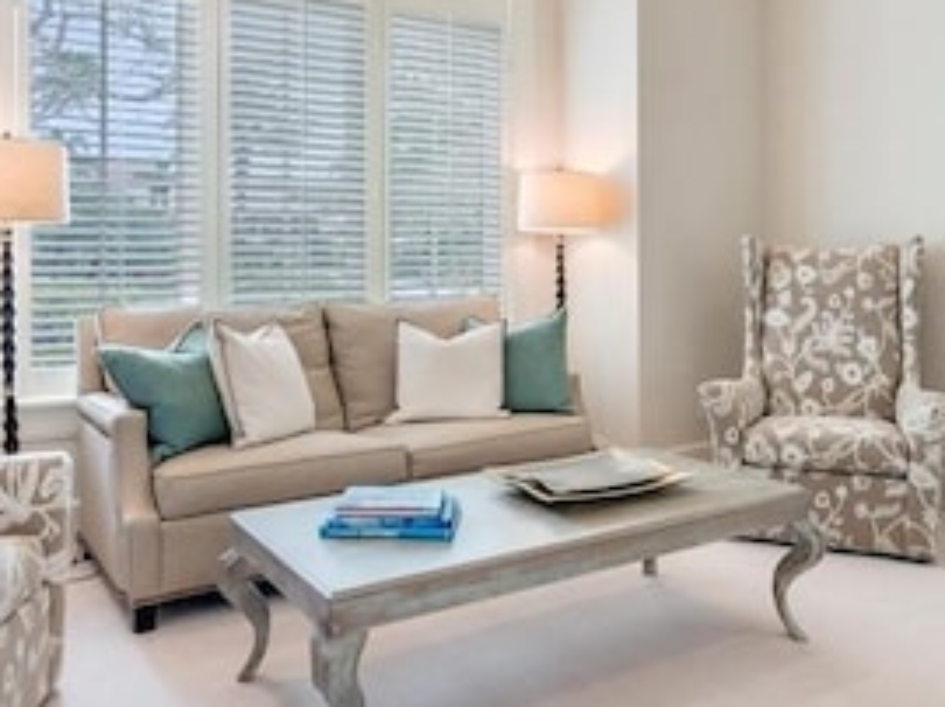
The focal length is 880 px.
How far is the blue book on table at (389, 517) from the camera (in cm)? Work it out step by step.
Endpoints: (326, 517), (459, 517)
Physical size ≈ 31.9 cm
Apparent size = 459 − 326 = 133 px
Depth = focal length × physical size ÷ apparent size = 880 × 31.9 ÷ 133 = 211.1 cm
